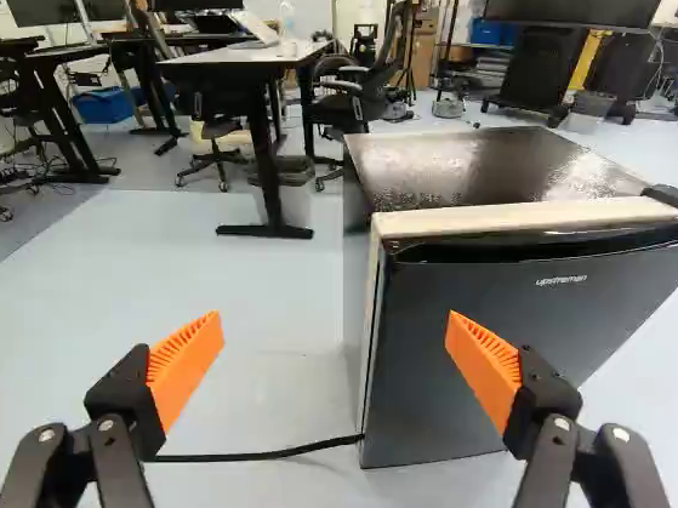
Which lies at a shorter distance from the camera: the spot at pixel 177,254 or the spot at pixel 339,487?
The spot at pixel 339,487.
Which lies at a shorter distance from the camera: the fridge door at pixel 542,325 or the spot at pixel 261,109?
The fridge door at pixel 542,325.
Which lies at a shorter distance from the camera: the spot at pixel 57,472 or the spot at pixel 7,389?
The spot at pixel 57,472.
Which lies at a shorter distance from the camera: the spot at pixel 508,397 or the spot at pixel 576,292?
The spot at pixel 508,397.
